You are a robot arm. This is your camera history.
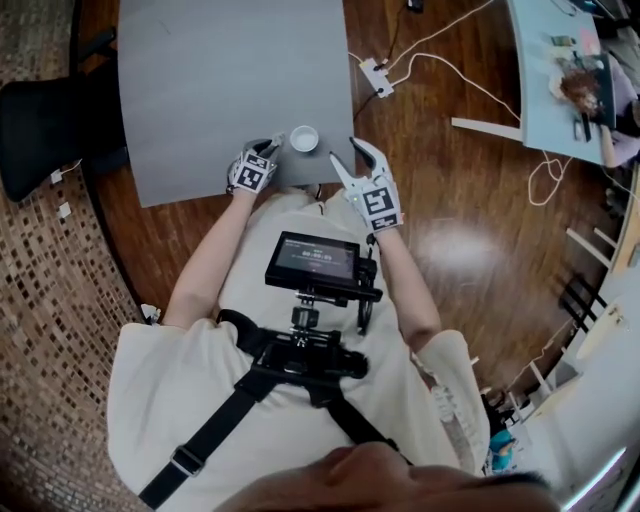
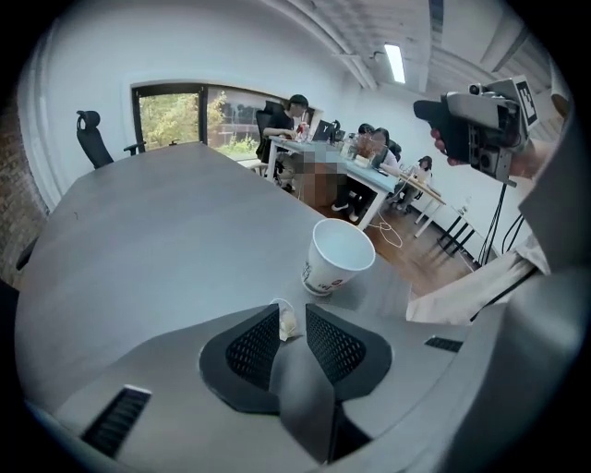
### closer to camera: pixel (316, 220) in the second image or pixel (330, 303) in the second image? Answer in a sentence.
Of pixel (316, 220) in the second image and pixel (330, 303) in the second image, the lower depth value goes to pixel (330, 303) in the second image.

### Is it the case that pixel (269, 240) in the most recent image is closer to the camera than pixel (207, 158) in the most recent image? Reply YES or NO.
YES

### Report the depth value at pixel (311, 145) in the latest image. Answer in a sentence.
The image puts pixel (311, 145) in the latest image at a depth of 44.4 inches.

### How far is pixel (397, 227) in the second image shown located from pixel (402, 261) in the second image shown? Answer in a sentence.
distance from pixel (397, 227) in the second image shown to pixel (402, 261) in the second image shown is roughly 31.7 inches

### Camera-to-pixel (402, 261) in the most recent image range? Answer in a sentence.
The distance between the lens and pixel (402, 261) in the most recent image is 54.0 inches.

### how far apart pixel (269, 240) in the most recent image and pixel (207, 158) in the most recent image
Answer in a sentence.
The vector from pixel (269, 240) in the most recent image to pixel (207, 158) in the most recent image has a length of 19.1 inches.

